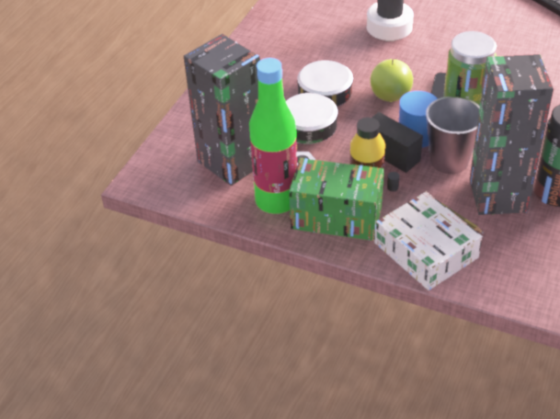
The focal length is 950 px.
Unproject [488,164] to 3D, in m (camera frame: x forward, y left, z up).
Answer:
(1.222, -0.270, 0.058)

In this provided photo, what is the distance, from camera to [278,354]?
2.263 meters

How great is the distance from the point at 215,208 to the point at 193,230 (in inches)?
1.69

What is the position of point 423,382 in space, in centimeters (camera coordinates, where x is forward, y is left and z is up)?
(219.1, -33.1, -40.0)

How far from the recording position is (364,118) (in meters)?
1.260

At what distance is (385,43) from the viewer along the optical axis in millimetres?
1571

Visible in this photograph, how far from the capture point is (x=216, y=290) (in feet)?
7.894

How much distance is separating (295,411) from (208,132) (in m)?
1.020

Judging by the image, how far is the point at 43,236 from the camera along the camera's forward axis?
2560 mm

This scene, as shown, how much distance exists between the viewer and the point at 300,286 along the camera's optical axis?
7.894 feet

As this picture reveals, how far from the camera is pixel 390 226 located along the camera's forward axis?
122.3cm

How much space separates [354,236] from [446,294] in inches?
5.87

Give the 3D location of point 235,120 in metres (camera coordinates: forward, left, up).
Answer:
(1.275, 0.059, 0.119)

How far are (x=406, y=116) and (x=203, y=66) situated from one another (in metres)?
0.312

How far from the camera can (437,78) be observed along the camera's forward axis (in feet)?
4.882

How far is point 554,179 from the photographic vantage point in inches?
49.42
